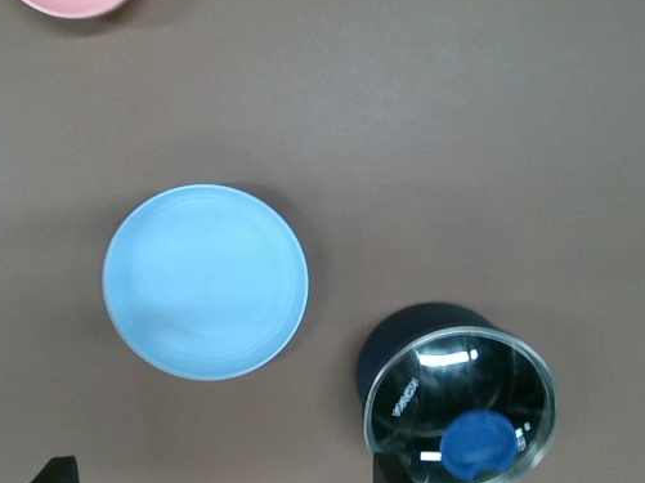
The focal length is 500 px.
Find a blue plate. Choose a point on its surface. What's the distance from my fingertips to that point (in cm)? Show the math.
Where the fingertips would meet: pixel (226, 463), depth ≈ 16.4 cm
Blue plate: pixel (206, 276), depth ≈ 50.9 cm
Ahead = object depth − fingertip depth = 50.9 − 16.4 = 34.5 cm
Right of the fingertips ≈ -4.3 cm
Down from the fingertips ≈ -6.5 cm
Total distance = √(ahead² + right² + down²) = √(34.5² + (-4.3)² + (-6.5)²) = 35.4 cm
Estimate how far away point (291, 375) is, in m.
0.537
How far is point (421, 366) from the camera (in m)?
0.445
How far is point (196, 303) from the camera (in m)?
0.516
